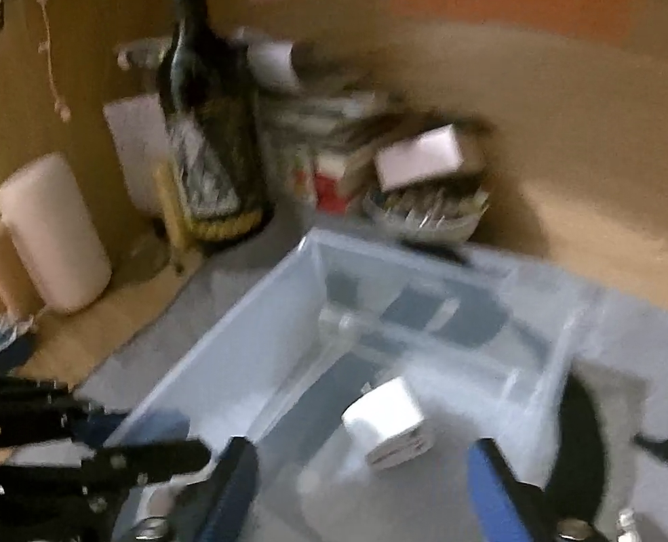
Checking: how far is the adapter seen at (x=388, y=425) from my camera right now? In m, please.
0.184

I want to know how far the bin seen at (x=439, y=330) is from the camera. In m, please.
0.242

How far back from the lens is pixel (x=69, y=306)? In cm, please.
35.7

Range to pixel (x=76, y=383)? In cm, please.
28.9

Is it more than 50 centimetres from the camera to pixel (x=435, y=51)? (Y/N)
N

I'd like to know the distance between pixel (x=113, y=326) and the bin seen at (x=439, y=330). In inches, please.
11.1

